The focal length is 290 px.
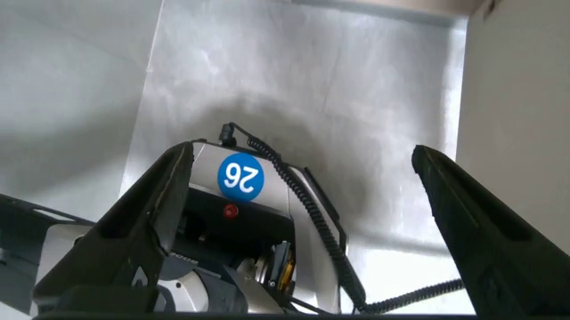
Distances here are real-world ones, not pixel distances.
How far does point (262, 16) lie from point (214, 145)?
43.3 cm

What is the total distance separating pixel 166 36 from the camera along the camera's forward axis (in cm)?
87.4

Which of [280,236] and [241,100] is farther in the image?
[241,100]

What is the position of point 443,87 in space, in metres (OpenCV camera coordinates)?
(0.400, -0.179, 0.727)

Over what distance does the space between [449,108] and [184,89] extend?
0.732 m

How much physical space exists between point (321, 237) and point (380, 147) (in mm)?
339

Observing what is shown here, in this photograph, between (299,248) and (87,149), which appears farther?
(87,149)

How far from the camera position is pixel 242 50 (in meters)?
0.829

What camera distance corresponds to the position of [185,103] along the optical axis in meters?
0.873

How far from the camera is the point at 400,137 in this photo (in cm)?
75.5

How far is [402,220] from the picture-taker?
2.509 ft

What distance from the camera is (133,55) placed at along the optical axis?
0.832 metres

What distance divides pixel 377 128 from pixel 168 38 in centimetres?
66.6

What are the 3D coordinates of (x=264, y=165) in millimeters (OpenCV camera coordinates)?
(-37, 14, 572)

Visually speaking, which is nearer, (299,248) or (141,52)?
(299,248)

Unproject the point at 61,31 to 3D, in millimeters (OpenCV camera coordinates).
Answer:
(-487, -278, 630)

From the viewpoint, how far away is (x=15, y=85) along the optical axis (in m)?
0.578

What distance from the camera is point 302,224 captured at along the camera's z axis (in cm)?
55.9

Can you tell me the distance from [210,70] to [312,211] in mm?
546

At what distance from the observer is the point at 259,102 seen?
82.6 cm

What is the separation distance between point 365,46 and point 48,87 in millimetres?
758
